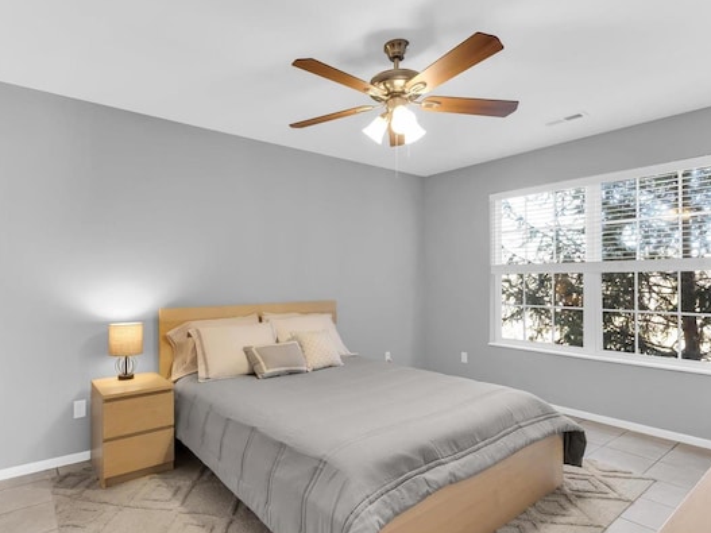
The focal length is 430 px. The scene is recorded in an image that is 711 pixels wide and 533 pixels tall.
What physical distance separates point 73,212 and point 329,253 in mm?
2364

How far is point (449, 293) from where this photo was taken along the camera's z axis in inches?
207

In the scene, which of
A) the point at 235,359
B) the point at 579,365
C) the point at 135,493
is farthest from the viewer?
the point at 579,365

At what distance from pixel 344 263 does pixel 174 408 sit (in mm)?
2332

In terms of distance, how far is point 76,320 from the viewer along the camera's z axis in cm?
298

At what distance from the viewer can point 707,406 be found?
136 inches

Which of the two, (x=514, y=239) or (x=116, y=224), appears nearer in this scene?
(x=116, y=224)

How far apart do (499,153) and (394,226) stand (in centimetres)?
138

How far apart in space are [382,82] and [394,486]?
6.35ft

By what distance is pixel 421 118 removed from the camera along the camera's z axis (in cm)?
355

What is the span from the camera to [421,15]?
2.17m

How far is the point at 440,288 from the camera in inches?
211

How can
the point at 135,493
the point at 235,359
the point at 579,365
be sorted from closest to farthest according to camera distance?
the point at 135,493 < the point at 235,359 < the point at 579,365

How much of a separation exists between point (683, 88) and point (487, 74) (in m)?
1.45

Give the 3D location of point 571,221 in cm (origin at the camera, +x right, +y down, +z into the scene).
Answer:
(206, -43, 431)

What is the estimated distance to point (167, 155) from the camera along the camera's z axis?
3446 millimetres

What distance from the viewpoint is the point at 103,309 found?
3.10 m

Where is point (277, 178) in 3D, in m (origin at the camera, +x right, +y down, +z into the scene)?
(-0.76, -0.84, 4.16)

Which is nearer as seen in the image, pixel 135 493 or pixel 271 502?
pixel 271 502

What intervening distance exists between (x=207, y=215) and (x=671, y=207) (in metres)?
3.84

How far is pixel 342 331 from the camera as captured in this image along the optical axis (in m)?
4.66

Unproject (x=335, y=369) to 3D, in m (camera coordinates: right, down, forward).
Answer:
(-0.16, 0.81, 3.41)
